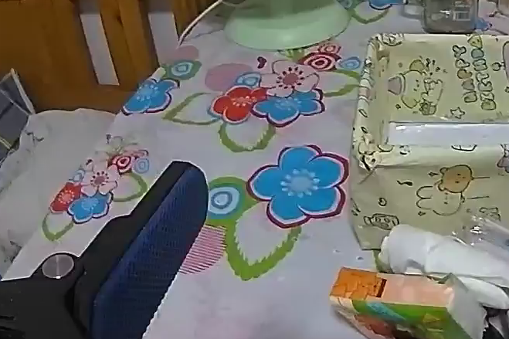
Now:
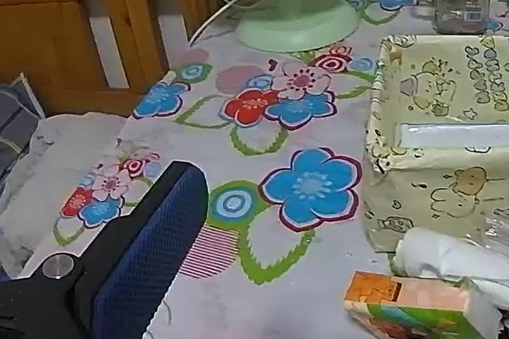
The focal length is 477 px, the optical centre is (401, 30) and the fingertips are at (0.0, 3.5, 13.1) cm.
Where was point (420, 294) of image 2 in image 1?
[405, 290]
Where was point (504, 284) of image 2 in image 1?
[489, 281]
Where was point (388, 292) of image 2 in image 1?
[373, 288]
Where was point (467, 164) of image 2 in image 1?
[453, 162]
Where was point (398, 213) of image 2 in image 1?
[384, 210]
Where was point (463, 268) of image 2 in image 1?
[448, 265]
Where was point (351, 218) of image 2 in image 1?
[338, 215]
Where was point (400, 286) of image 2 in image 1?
[385, 283]
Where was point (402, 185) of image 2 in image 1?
[387, 182]
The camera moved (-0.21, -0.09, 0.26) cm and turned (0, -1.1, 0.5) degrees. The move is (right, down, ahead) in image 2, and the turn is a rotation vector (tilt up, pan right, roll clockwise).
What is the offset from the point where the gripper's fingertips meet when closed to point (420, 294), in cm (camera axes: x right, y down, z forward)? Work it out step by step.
Same point in image 1: (405, 290)
Lens distortion: too large to triangulate
Depth ≈ 21.0 cm
Right of the camera ≈ 1.0 cm
Down from the camera ≈ 13.1 cm
Offset = (right, down, depth) − fingertips = (1.0, 13.1, 21.0) − (0.0, 3.5, 13.1) = (1.0, 9.6, 7.9) cm
Would closing now pinch that exact spot? no
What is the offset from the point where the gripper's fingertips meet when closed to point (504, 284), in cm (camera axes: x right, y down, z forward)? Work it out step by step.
Same point in image 1: (489, 281)
Lens distortion: too large to triangulate
Depth ≈ 22.9 cm
Right of the camera ≈ 5.6 cm
Down from the camera ≈ 13.9 cm
Offset = (right, down, depth) − fingertips = (5.6, 13.9, 22.9) − (0.0, 3.5, 13.1) = (5.6, 10.4, 9.8) cm
Would closing now pinch that exact spot? no
